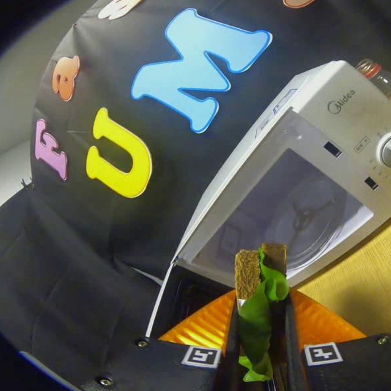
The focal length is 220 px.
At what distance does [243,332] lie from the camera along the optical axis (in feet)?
0.293

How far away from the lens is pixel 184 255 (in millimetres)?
311

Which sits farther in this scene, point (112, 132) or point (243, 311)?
point (112, 132)

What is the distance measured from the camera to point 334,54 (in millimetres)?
324

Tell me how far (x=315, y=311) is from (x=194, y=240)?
0.211 meters

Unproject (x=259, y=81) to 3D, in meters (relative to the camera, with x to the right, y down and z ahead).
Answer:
(0.130, -0.318, 0.437)

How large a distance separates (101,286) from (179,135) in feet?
2.707

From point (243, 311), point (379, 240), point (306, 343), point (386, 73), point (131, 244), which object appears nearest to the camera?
point (306, 343)

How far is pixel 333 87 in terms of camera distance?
0.131m

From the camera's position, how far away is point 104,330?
2.319 feet

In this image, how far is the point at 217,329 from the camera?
0.085 metres

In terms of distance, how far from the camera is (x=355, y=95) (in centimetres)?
12.7

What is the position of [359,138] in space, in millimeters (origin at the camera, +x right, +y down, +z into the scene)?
(142, -63, 148)

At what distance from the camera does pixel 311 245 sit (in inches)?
11.48

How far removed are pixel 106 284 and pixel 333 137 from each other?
106.7 cm

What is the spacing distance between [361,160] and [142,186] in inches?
26.78

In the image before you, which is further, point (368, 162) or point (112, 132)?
point (112, 132)
